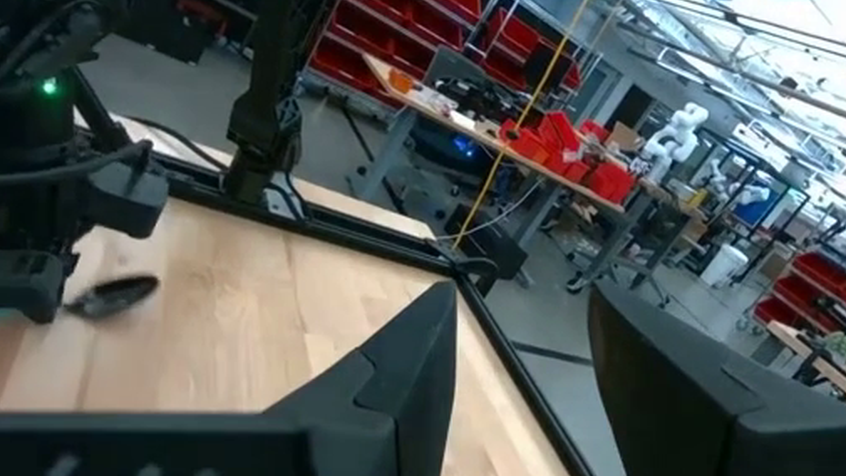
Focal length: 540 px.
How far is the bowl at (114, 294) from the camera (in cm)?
47.9
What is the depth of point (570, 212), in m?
4.88
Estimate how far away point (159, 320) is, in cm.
48.6
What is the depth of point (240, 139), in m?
0.67
